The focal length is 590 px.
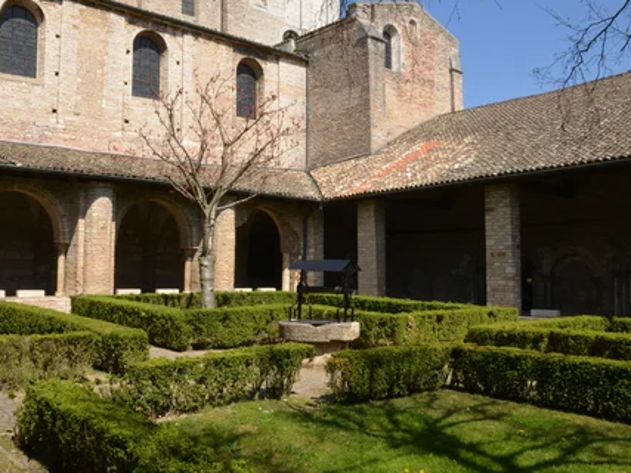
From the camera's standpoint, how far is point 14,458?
527 centimetres

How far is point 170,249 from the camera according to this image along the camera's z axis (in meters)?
26.5

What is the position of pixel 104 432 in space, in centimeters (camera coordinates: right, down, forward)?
(-158, 147, 437)

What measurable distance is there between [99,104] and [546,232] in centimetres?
1608

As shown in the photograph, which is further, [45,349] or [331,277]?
[331,277]

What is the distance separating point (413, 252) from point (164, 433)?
2150cm

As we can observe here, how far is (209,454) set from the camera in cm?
395

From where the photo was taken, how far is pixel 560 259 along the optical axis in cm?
2096

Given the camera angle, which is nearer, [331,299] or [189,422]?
[189,422]

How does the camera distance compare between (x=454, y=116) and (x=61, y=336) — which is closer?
(x=61, y=336)

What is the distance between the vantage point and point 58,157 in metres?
17.8

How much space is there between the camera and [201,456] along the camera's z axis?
3.89m

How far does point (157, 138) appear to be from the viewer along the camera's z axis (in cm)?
2123

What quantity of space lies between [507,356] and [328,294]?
952 cm

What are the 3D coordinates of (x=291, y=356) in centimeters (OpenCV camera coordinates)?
(-33, 167, 824)

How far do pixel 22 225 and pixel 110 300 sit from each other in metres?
9.98

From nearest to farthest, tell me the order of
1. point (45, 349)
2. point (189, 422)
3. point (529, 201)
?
point (189, 422) < point (45, 349) < point (529, 201)

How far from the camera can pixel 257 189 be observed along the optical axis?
21.3 meters

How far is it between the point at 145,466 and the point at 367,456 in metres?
2.63

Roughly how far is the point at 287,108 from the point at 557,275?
12840 mm

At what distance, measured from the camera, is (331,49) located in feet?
82.4

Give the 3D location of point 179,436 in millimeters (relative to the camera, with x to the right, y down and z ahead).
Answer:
(-997, 1466, 4307)

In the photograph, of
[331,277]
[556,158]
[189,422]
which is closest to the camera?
[189,422]
